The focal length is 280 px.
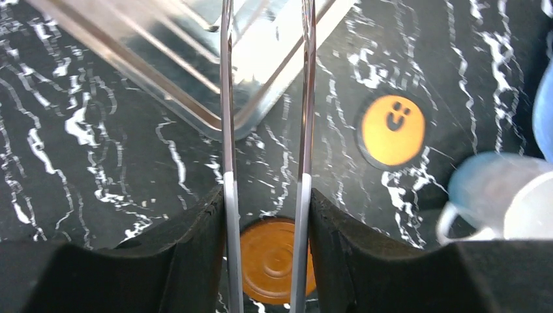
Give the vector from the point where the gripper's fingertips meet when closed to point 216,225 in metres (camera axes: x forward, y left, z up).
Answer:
(-0.035, 0.020, -0.009)

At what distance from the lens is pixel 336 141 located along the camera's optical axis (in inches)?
12.07

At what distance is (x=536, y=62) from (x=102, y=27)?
0.44 metres

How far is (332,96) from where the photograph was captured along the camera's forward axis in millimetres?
295

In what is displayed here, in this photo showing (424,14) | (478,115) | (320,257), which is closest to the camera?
(320,257)

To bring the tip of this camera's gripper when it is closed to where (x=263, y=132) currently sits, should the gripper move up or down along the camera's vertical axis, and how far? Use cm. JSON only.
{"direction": "up", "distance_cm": 4.6}

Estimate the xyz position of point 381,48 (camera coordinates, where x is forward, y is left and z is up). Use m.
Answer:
(0.284, -0.112, 0.112)

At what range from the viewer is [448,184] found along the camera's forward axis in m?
0.32

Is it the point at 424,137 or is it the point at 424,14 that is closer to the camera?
the point at 424,14

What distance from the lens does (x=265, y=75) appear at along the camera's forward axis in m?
0.29

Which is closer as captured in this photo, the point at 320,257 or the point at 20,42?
the point at 320,257

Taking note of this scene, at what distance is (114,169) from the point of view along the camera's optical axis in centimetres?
31.3

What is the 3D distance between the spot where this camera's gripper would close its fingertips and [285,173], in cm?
16.7

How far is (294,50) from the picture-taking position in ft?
0.92

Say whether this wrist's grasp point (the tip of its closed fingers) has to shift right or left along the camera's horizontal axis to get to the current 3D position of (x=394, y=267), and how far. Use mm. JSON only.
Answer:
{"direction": "right", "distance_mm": 23}

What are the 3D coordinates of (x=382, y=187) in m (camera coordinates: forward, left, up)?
(0.319, -0.126, -0.032)

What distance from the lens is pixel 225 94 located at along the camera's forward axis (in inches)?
5.46

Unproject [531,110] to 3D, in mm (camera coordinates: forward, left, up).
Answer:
(300, -280, 52)

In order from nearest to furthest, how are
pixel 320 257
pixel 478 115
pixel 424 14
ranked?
pixel 320 257
pixel 424 14
pixel 478 115

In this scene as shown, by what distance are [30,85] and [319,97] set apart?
0.993 ft

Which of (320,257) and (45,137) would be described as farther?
(45,137)

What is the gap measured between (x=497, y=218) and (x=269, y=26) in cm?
27.2

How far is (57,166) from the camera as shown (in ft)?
1.02

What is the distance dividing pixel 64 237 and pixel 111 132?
14.7 cm

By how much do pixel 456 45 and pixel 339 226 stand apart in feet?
0.95

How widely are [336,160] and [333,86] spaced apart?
0.08 m

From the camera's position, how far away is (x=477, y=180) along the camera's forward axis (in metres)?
0.28
